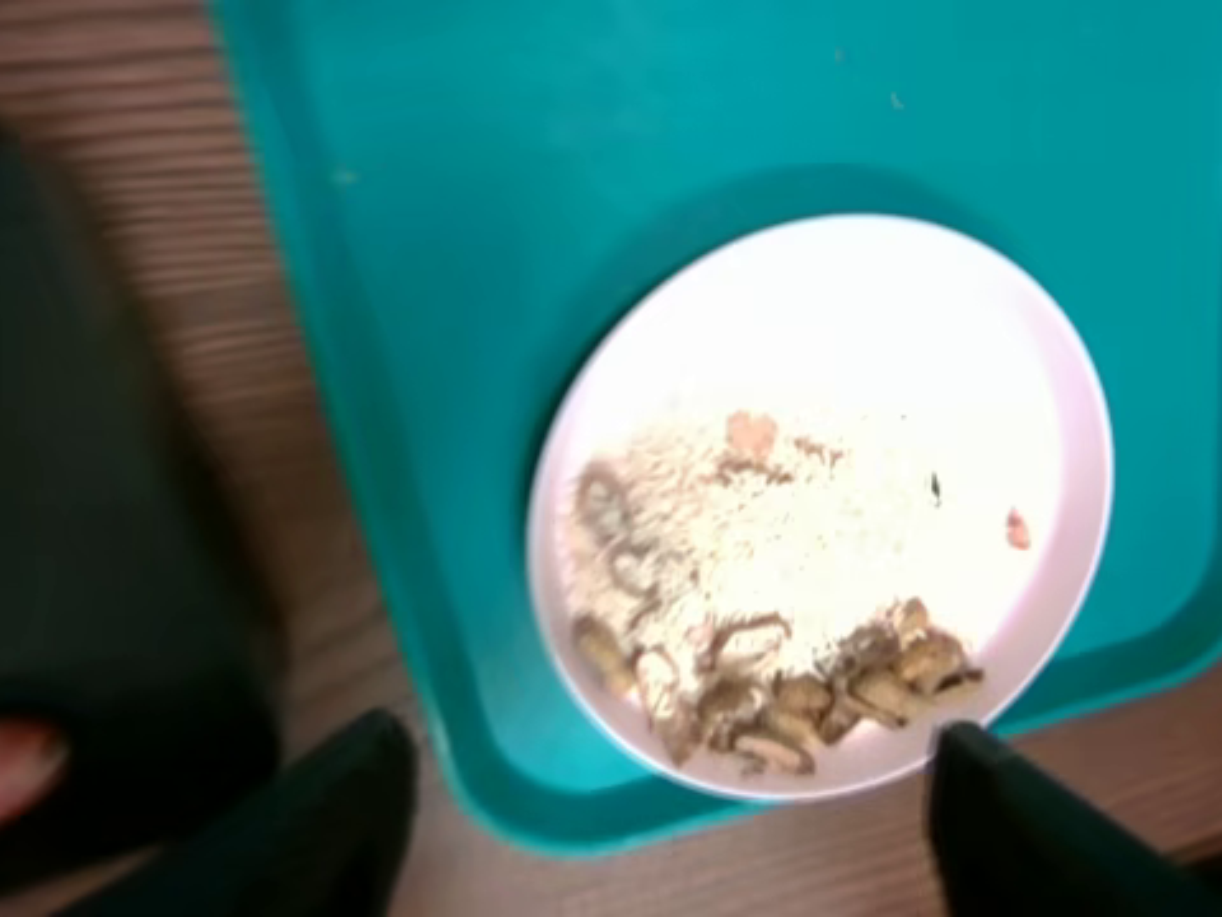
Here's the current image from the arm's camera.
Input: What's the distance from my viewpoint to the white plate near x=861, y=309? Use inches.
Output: 9.6 inches
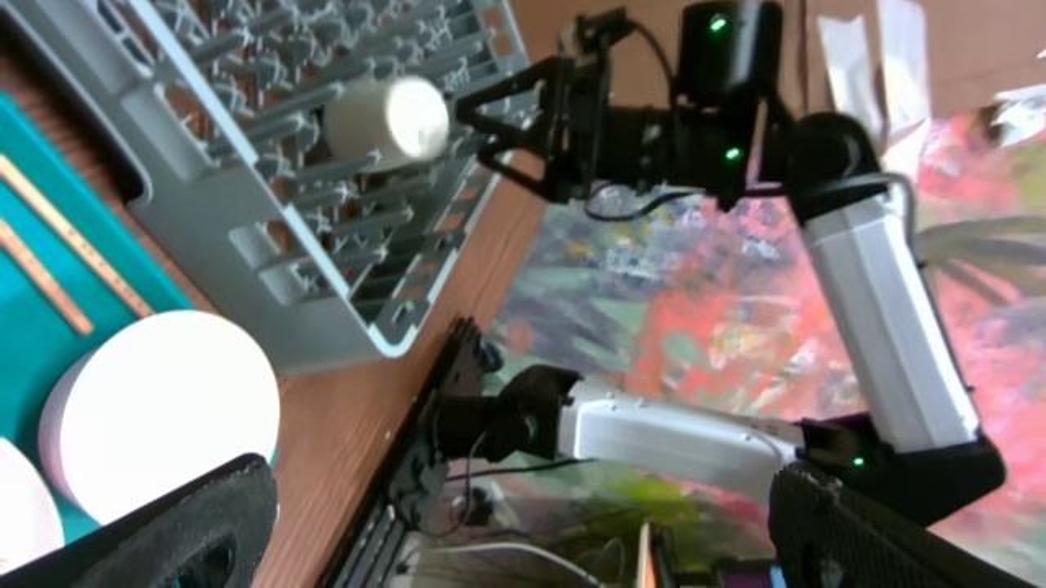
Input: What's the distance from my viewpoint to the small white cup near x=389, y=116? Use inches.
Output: 15.1 inches
